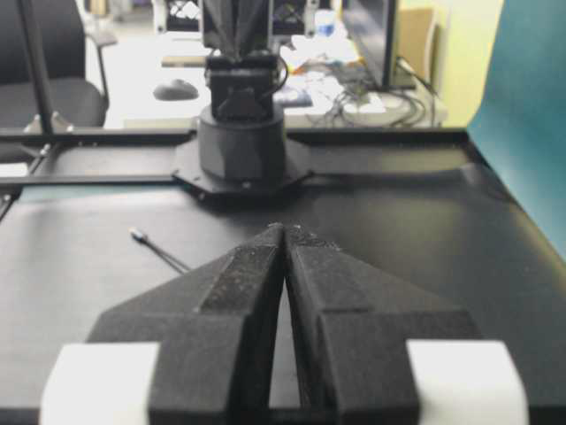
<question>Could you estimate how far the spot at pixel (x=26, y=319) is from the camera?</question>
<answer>464 millimetres</answer>
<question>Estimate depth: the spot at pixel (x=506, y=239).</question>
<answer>587 millimetres</answer>
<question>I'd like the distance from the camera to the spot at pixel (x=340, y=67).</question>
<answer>1197 millimetres</answer>
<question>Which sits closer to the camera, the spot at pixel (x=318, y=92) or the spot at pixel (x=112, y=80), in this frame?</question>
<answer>the spot at pixel (x=318, y=92)</answer>
